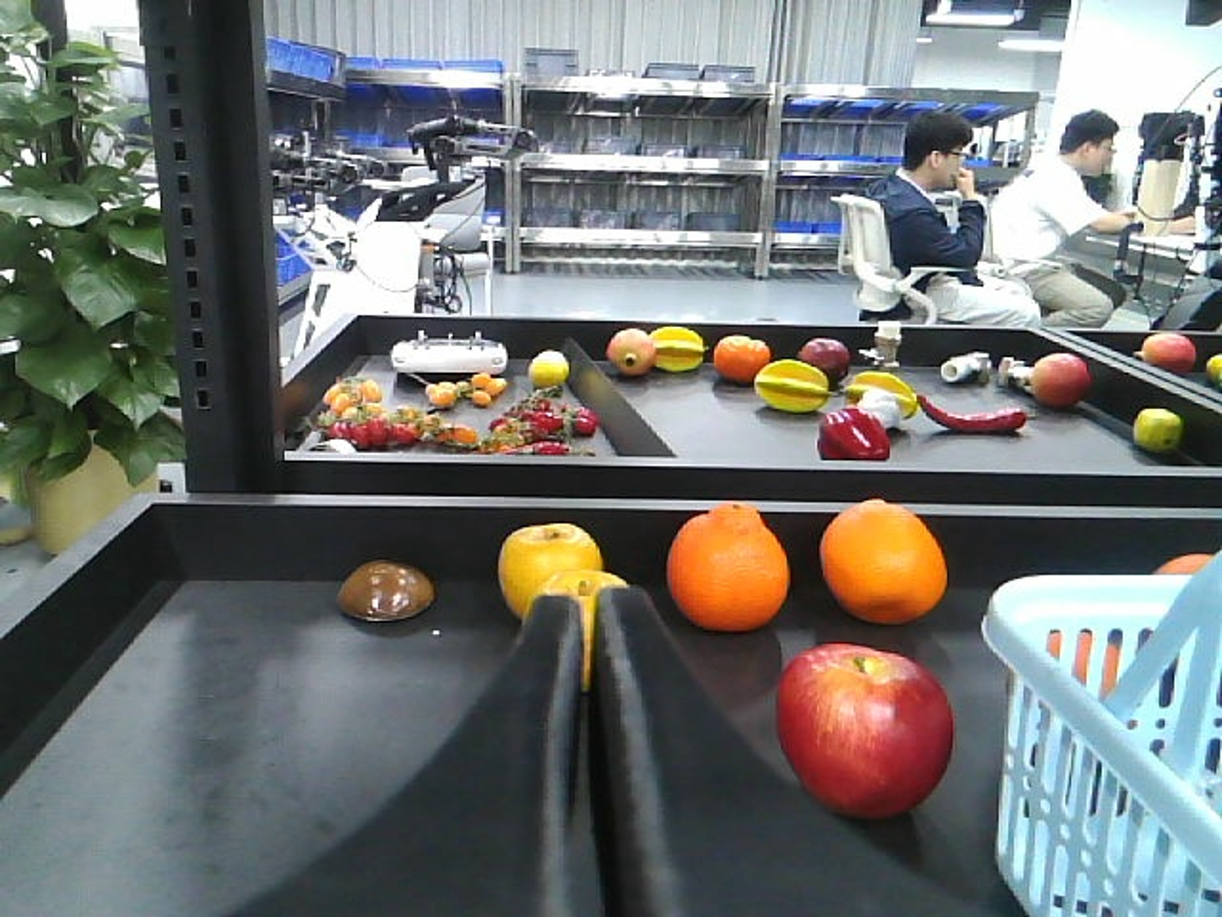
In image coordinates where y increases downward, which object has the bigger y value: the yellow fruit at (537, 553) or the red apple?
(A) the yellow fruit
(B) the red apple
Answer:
(B)
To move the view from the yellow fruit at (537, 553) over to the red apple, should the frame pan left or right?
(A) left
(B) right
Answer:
(B)
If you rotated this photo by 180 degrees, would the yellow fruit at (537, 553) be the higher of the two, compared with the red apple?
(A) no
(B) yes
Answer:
(A)
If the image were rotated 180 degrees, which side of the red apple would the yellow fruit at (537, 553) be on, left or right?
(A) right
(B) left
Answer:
(A)
